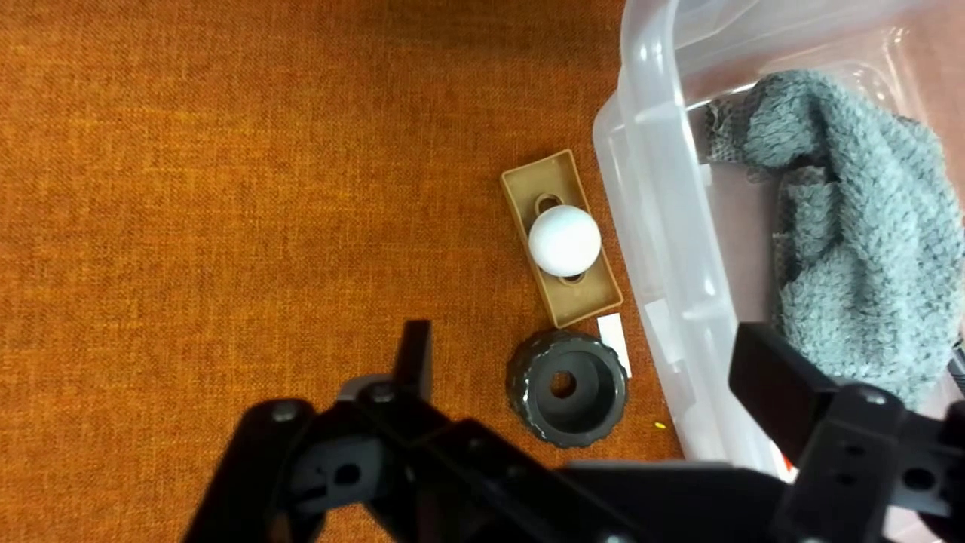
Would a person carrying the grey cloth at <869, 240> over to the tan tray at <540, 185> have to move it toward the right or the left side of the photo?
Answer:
left
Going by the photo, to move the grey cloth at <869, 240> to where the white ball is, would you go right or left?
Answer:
left
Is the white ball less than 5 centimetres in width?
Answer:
Yes.
